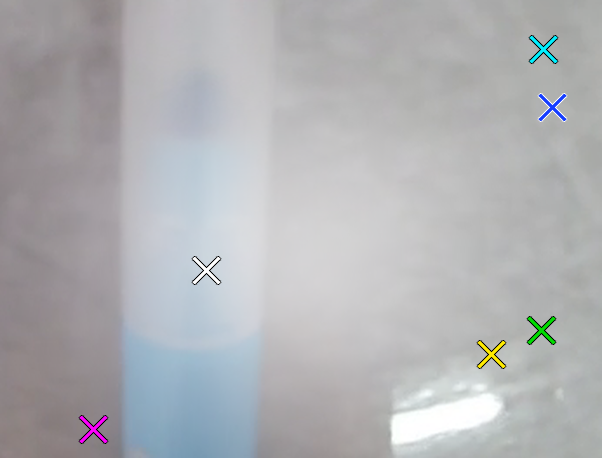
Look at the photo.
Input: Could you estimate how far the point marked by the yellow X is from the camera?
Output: 9.3 centimetres
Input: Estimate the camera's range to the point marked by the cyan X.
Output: 8.5 centimetres
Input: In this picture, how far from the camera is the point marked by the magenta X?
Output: 8.6 centimetres
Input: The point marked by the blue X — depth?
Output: 8.7 centimetres
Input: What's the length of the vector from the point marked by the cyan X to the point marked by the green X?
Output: 3.6 centimetres
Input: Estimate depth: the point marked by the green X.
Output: 9.4 centimetres
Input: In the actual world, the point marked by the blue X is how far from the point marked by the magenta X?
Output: 7.0 centimetres
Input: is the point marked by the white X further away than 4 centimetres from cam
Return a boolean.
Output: true
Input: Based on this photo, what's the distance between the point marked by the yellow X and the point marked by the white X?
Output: 4.4 centimetres
